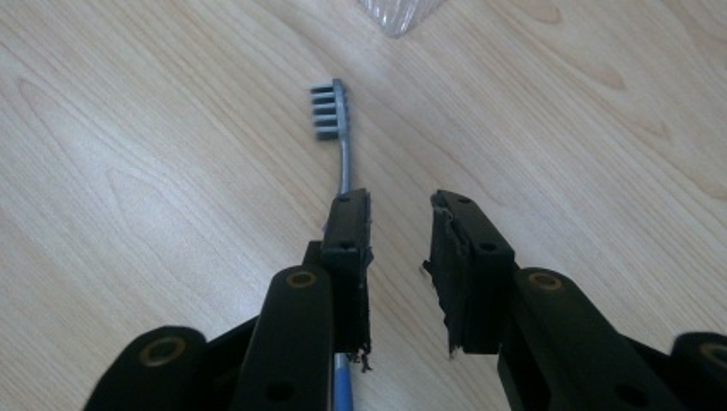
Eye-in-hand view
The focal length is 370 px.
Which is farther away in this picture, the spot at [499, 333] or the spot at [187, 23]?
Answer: the spot at [187, 23]
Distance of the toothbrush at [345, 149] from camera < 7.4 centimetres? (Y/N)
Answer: N
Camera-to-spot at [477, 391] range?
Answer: about 18.8 centimetres
